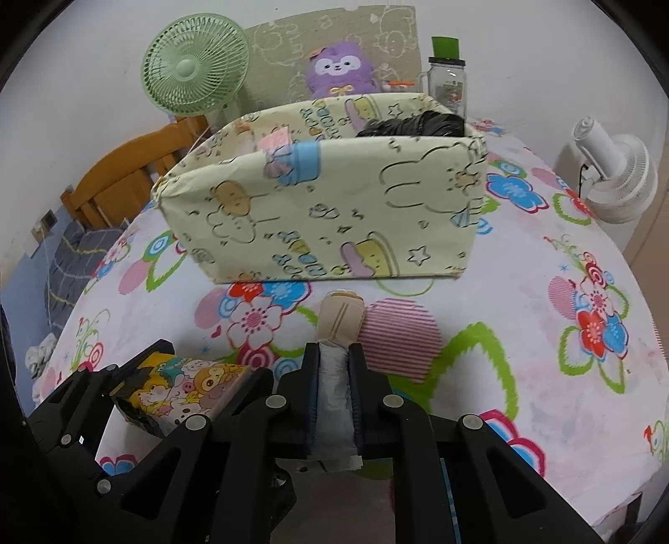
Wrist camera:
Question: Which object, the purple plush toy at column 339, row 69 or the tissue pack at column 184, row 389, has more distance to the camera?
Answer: purple plush toy

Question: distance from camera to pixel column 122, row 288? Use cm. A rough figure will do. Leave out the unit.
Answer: 23

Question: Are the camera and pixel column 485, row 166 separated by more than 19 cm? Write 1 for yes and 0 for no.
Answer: 0

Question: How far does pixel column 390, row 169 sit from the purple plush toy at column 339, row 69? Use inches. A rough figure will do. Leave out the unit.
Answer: 18

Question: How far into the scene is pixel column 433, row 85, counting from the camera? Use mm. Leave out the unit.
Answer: 350

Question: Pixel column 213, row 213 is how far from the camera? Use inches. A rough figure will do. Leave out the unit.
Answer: 5

